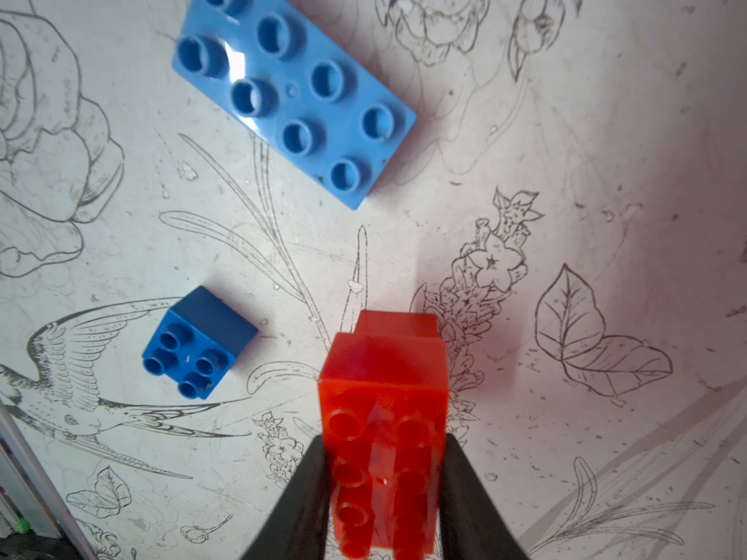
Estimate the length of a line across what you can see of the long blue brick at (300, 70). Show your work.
Physical size ≈ 3.1 cm
Opposite edges: (253, 131), (327, 36)
Apparent size = √((327 − 253)² + (131 − 36)²) = 120 px
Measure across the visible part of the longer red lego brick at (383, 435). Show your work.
Physical size ≈ 3.1 cm
Opposite edges: (322, 435), (446, 435)
Apparent size = 446 − 322 = 124 px
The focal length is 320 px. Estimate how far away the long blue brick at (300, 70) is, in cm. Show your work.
Depth = focal length × physical size / apparent size = 320 × 3.1 / 120 = 8.3 cm
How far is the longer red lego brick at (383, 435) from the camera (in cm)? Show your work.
Depth = focal length × physical size / apparent size = 320 × 3.1 / 124 = 8.0 cm
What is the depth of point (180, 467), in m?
0.192
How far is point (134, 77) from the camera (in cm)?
10.8
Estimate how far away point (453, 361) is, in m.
0.139
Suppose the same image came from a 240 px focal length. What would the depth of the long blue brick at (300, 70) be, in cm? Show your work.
Depth = focal length × physical size / apparent size = 240 × 3.1 / 120 = 6.2 cm
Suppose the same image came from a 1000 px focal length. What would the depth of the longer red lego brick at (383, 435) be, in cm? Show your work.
Depth = focal length × physical size / apparent size = 1000 × 3.1 / 124 = 25.0 cm
